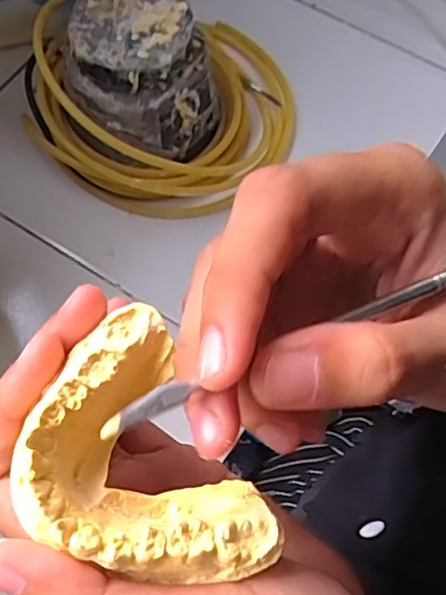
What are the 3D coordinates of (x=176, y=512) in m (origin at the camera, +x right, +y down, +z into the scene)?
(-0.012, 0.055, 0.147)

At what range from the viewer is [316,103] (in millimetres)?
759

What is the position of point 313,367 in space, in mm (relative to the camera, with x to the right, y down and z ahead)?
(19, 16, 136)

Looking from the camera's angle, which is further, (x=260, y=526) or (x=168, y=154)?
(x=168, y=154)

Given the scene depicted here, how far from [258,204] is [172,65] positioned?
434 millimetres

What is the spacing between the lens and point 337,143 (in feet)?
2.52

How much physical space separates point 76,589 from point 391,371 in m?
0.08

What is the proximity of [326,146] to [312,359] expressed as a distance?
65.9 centimetres

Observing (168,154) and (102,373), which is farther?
(168,154)

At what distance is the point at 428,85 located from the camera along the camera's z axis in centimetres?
70.8

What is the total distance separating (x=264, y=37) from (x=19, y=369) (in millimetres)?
690

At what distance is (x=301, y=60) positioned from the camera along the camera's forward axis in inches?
29.69

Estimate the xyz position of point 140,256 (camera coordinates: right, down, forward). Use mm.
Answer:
(-79, -34, 560)

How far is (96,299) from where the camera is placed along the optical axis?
0.513 ft

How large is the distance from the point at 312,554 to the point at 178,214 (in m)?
0.43

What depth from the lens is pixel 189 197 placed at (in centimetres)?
57.1

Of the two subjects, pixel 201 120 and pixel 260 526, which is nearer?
pixel 260 526

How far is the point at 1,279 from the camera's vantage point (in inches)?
21.40

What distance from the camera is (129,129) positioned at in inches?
21.17

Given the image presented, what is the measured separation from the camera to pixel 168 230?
1.898 ft
